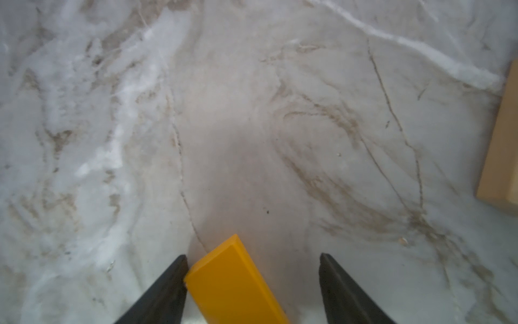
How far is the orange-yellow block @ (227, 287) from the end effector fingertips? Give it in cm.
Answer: About 2.0 centimeters from the orange-yellow block @ (227, 287).
